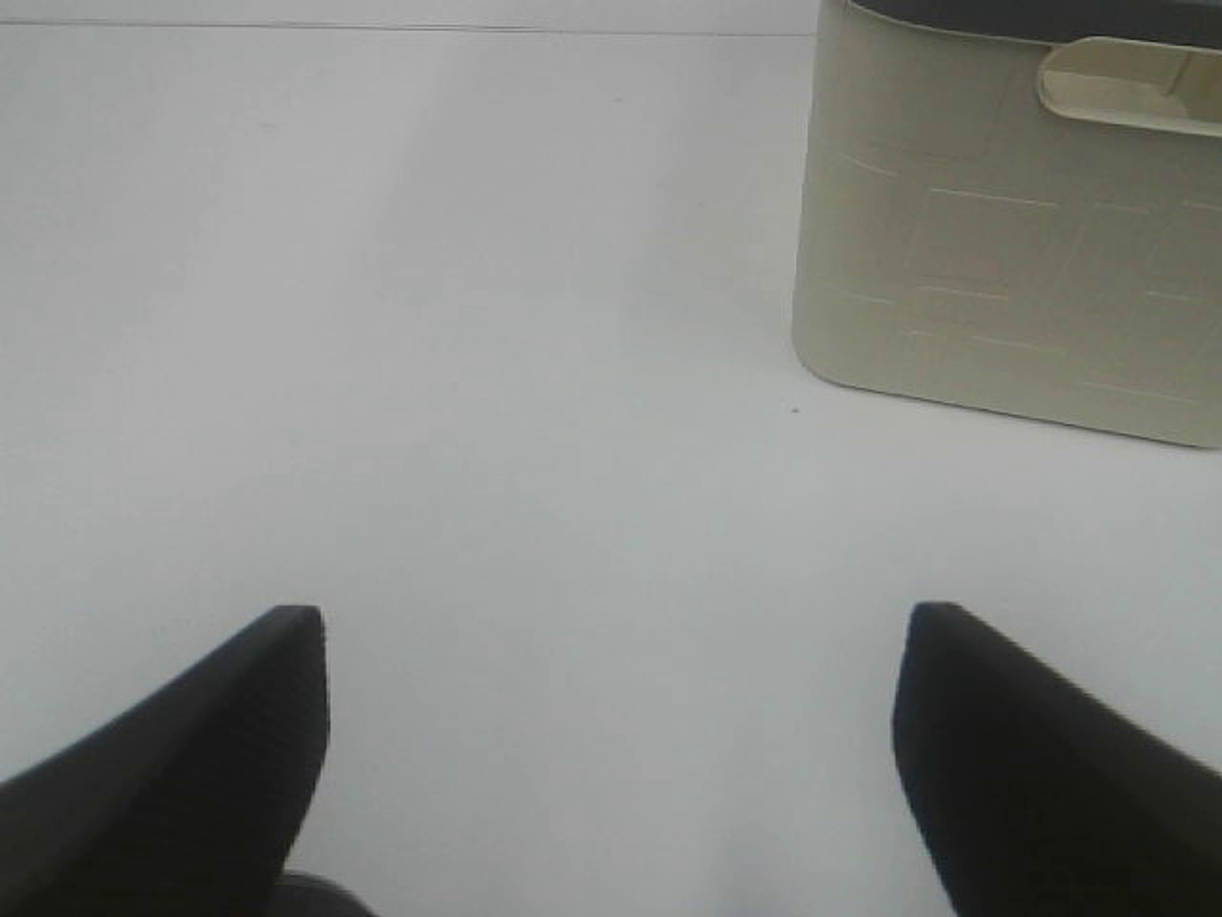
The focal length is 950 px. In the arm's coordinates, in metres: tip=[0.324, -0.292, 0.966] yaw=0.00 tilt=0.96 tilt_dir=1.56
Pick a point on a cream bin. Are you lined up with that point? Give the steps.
Cream bin: pixel (1012, 230)
Spot straight below the gripper: below the image
Gap right in the image: about 0.158 m
Gap up in the image: about 0.220 m
Image right, in the arm's axes = (cos(yaw), sin(yaw)) = (cos(0.00), sin(0.00)) = (1.000, 0.000)
Image up, in the arm's axes = (-sin(yaw), cos(yaw)) = (0.000, 1.000)
Move = gap right * image right + gap up * image up = 0.158 * (1.000, 0.000) + 0.220 * (0.000, 1.000) = (0.158, 0.220) m
Target = tip + move = (0.324, -0.292) + (0.158, 0.220) = (0.482, -0.072) m
Length of the move = sqrt(0.158^2 + 0.220^2) = 0.271 m
Lined up (within 0.02 m)? 0.271 >= 0.02, so no
